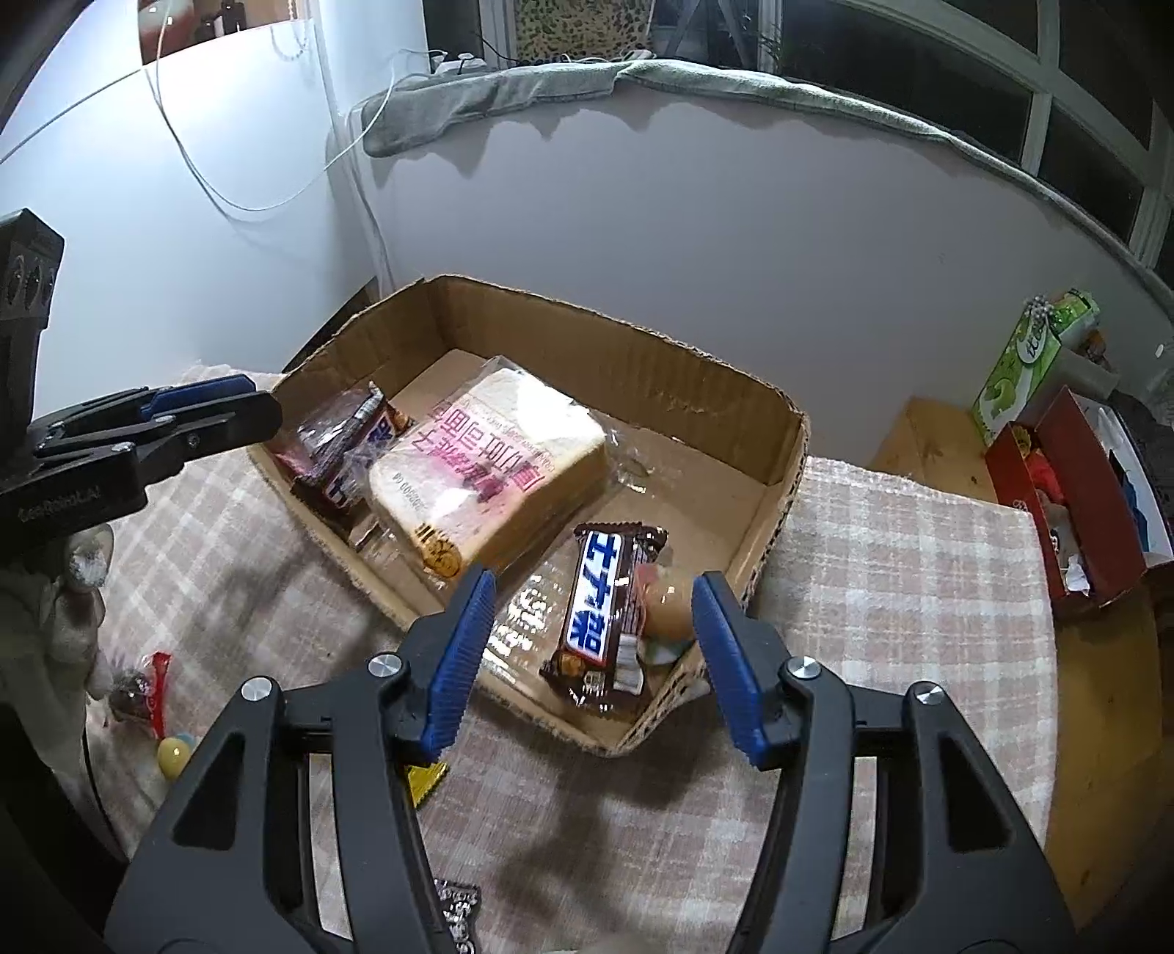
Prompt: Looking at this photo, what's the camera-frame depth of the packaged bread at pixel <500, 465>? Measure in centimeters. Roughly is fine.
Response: I'd estimate 20 cm.

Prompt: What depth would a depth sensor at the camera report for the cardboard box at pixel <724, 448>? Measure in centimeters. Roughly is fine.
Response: Maybe 23 cm.

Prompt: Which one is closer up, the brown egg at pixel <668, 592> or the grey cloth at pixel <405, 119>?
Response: The brown egg is nearer the lens.

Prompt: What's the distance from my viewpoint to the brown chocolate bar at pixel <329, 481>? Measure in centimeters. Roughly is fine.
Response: Approximately 20 cm.

